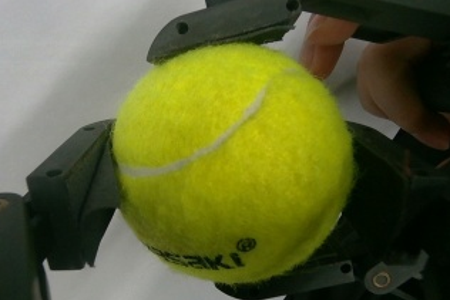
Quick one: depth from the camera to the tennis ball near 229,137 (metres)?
Estimated at 0.072 metres.

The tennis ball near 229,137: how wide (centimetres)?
It's about 6.5 centimetres across.

